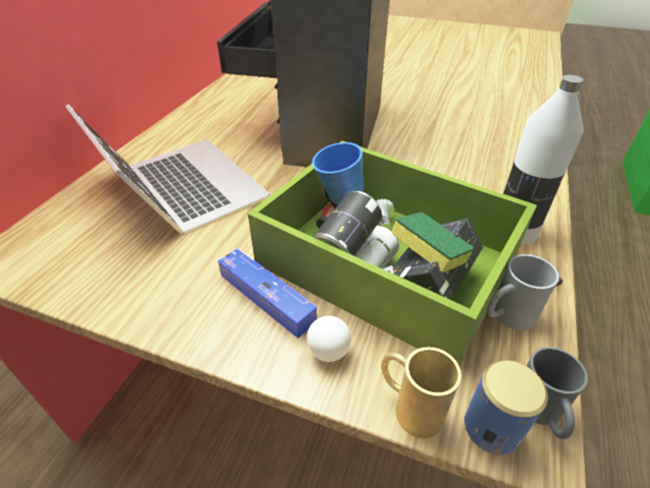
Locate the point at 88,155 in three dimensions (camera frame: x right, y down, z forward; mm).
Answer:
(-569, -214, 1054)

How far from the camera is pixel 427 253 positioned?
2.264ft

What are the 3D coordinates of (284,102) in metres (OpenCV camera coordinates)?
(-0.089, -0.314, 0.977)

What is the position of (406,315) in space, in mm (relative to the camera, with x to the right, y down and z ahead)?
(122, 107, 661)

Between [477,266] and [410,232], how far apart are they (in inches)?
7.72

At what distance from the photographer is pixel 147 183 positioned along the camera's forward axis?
1005 mm

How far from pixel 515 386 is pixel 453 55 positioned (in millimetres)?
1447

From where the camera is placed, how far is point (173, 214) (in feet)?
3.026

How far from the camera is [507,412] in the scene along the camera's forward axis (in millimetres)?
503

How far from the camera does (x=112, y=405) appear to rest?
1.337 m

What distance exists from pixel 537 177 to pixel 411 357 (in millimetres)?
426

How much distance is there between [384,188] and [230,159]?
1.371 ft

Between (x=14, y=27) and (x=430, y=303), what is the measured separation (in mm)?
903

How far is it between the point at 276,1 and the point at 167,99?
56.3 centimetres

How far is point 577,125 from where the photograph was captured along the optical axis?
715 mm

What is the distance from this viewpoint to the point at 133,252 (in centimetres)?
85.2

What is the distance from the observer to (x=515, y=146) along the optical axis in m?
1.152

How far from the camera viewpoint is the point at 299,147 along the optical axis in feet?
3.435
